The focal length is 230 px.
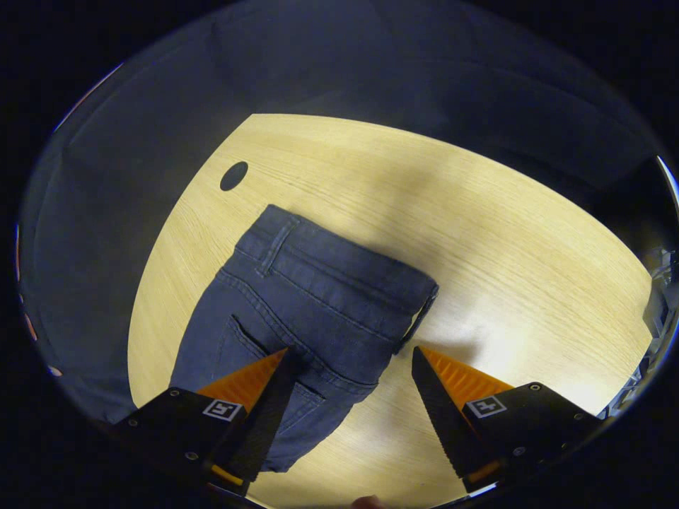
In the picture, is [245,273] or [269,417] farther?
[245,273]

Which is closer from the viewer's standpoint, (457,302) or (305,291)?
(457,302)

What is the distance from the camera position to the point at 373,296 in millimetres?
168

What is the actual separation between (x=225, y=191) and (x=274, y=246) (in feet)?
0.540

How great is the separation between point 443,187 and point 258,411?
8.91 inches

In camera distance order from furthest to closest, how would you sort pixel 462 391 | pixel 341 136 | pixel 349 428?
pixel 341 136, pixel 349 428, pixel 462 391

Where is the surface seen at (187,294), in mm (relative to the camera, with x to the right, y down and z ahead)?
(-215, 62, 265)

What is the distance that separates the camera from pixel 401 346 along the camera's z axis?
6.10 inches

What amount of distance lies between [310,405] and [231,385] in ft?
0.293

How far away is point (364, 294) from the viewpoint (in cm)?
17.1

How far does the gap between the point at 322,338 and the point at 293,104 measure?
49.0 centimetres

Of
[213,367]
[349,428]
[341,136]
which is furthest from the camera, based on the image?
[341,136]

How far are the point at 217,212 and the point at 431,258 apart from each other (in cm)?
27.9

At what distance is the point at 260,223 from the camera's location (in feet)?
0.748

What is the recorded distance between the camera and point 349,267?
0.181 m

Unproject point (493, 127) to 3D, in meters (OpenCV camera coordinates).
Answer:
(0.410, -0.397, 0.415)

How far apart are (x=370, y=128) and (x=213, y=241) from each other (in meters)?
0.257

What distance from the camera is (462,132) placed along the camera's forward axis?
491 mm

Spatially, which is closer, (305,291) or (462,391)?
(462,391)

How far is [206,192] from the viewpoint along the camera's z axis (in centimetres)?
31.3

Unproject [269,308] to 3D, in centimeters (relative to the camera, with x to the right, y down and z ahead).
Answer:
(-6.3, 5.4, 18.9)

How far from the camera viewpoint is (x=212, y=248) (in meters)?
0.265

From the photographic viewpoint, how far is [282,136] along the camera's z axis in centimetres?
28.5
